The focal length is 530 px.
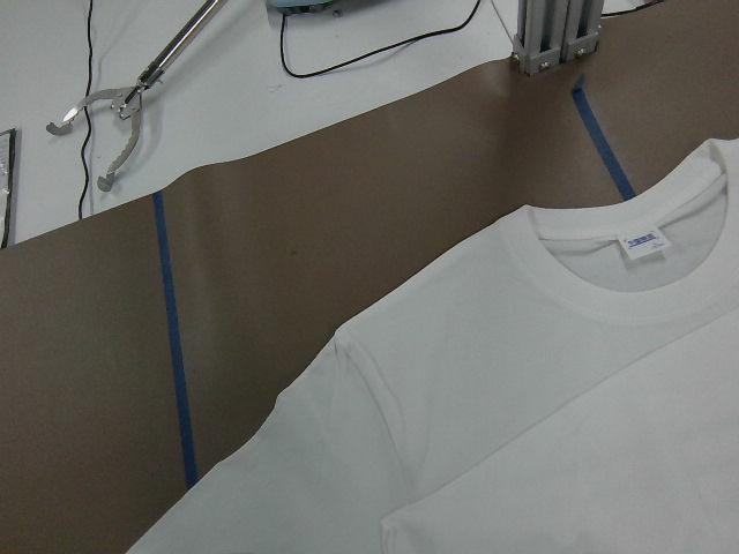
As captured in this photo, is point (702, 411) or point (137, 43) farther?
point (137, 43)

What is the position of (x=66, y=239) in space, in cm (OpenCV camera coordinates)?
(-30.5, -3.6, 53.4)

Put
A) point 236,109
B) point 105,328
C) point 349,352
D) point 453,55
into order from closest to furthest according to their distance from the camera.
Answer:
point 349,352 → point 105,328 → point 453,55 → point 236,109

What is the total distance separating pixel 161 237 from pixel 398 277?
236 millimetres

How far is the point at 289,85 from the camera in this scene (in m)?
0.674

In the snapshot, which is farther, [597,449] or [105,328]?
[105,328]

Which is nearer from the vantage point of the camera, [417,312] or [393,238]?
[417,312]

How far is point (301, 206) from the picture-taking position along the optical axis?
487 mm

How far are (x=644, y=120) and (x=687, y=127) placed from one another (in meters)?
0.032

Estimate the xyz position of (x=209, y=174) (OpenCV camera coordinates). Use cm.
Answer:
(-15.6, -9.7, 51.7)

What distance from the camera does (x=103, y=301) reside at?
49.9 cm

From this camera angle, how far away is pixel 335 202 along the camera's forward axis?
18.91 inches

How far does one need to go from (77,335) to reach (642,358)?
1.564 ft

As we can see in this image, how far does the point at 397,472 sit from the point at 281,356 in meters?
0.132

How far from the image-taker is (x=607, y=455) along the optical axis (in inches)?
14.23

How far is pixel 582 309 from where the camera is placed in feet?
1.312

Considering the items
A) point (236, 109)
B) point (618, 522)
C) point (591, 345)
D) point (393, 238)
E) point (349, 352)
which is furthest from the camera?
point (236, 109)

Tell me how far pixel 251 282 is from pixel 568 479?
11.60 inches

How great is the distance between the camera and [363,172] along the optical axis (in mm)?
485

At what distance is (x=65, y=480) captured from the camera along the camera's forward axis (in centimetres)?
44.4

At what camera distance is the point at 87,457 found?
1.468 feet

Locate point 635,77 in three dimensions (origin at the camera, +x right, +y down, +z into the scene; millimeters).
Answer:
(227, -169, 457)

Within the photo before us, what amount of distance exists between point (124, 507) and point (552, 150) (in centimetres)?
45.6
